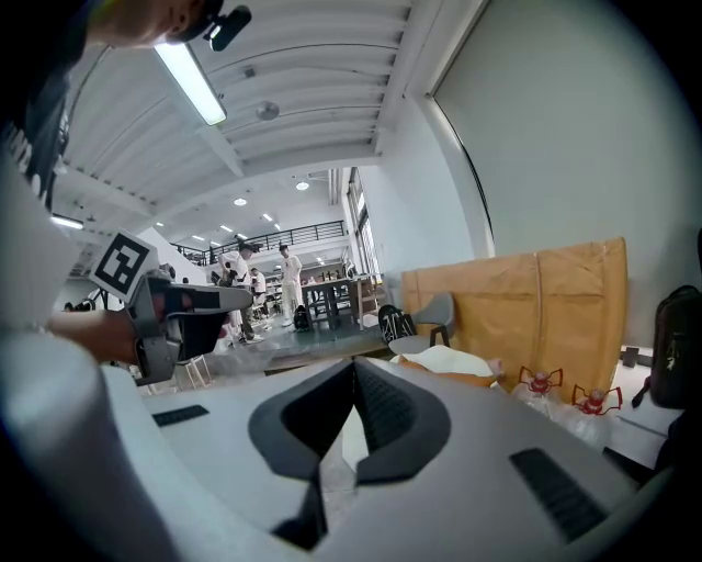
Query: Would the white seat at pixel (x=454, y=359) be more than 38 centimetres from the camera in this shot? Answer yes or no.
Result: yes
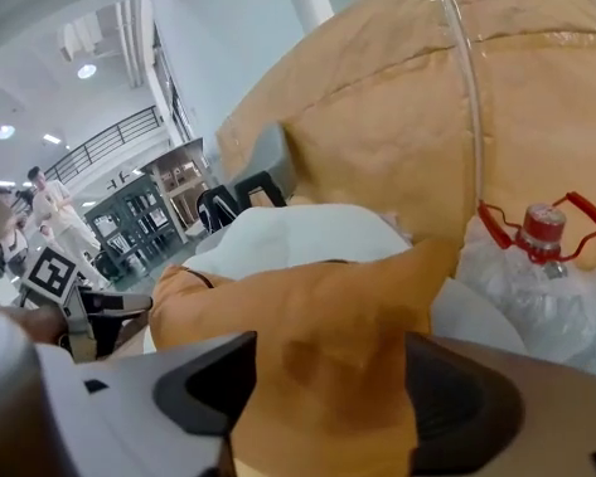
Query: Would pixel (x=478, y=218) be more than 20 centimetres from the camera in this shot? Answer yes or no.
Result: yes
